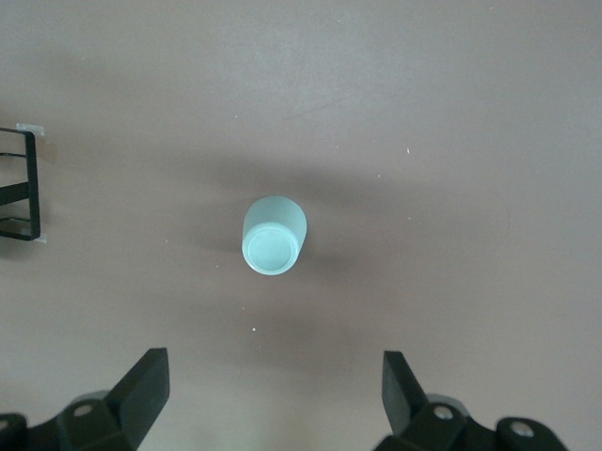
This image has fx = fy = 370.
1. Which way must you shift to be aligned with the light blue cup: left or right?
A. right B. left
B
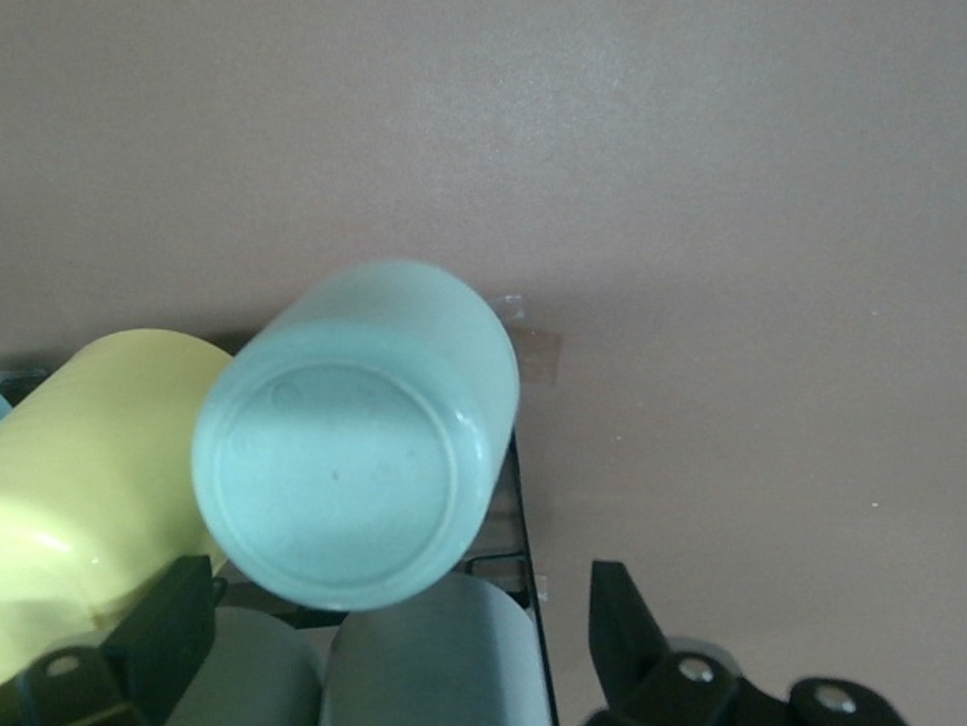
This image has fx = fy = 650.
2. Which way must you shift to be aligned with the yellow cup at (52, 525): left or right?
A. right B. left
B
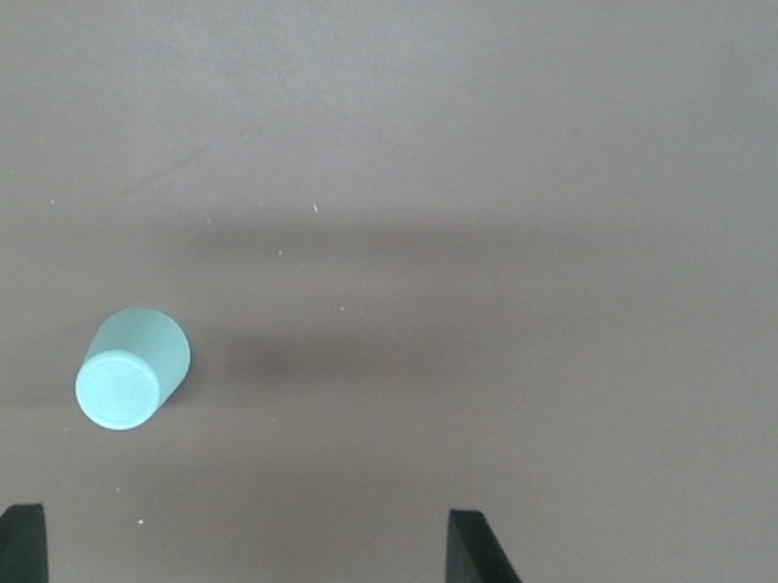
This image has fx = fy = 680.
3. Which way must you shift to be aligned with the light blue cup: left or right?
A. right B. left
B
